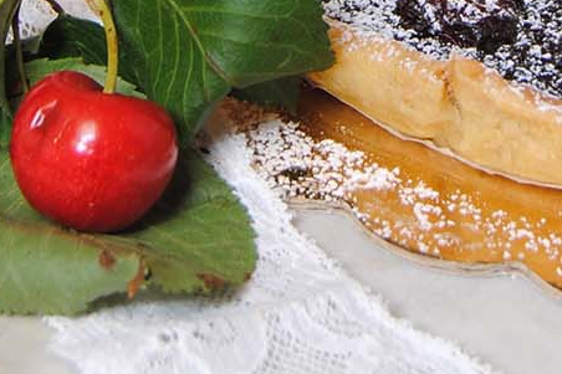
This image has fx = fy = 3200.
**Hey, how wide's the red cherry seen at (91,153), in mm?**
26 mm, roughly.

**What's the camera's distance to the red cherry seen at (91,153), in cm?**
I'd say 58.0 cm.

